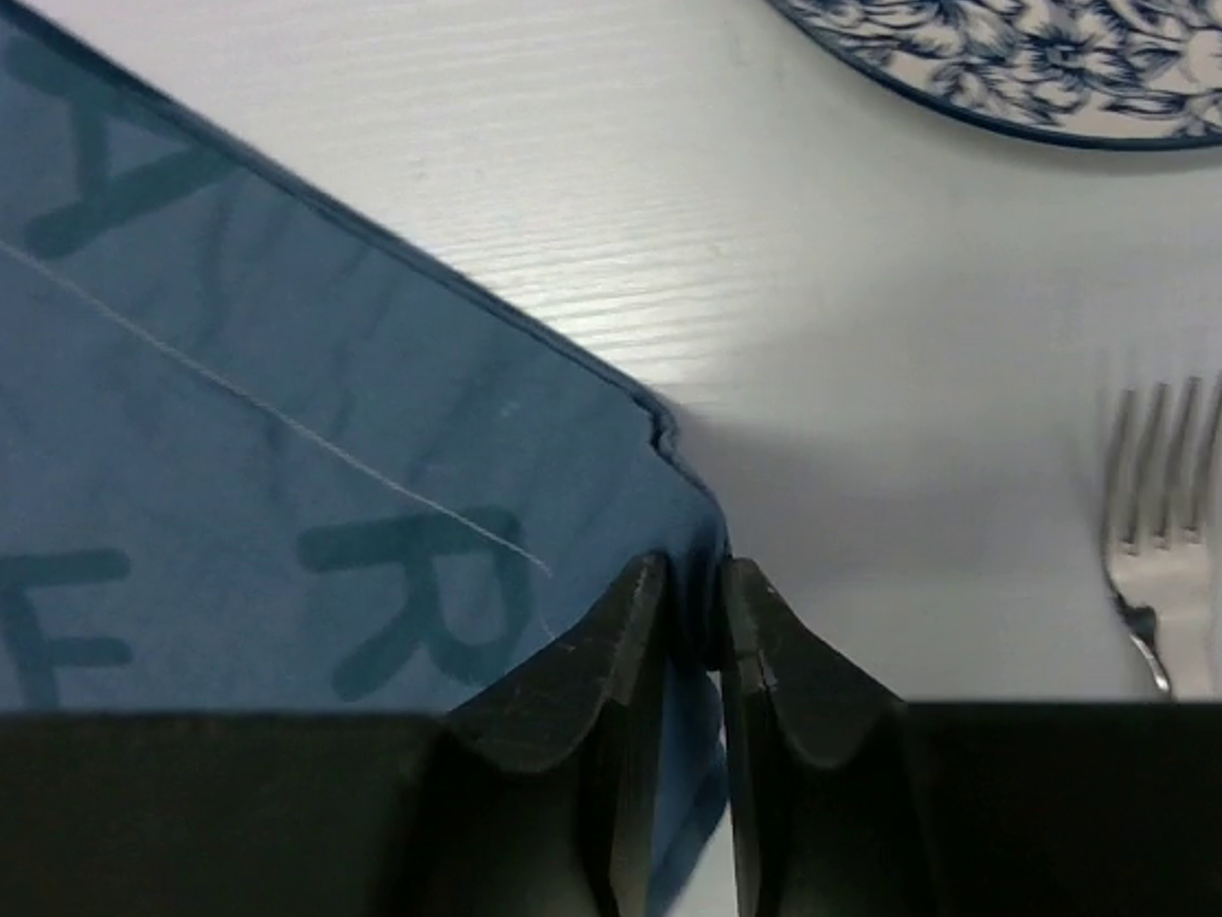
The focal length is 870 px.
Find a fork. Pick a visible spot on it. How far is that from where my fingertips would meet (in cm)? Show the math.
Where the fingertips would meet: pixel (690, 574), depth: about 14.9 cm
Fork: pixel (1159, 553), depth: about 19.6 cm
Forward = object depth - fingertip depth = 19.6 - 14.9 = 4.7 cm
Right of the fingertips: about 10.7 cm
Down from the fingertips: about 0.2 cm
Straight-line distance = sqrt(forward^2 + right^2 + down^2) = sqrt(4.7^2 + 10.7^2 + 0.2^2) = 11.7 cm
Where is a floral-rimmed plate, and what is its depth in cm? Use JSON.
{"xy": [1080, 38], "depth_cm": 17.3}
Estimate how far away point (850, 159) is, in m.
0.192
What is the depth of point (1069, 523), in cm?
19.8
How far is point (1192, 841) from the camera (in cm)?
3.0
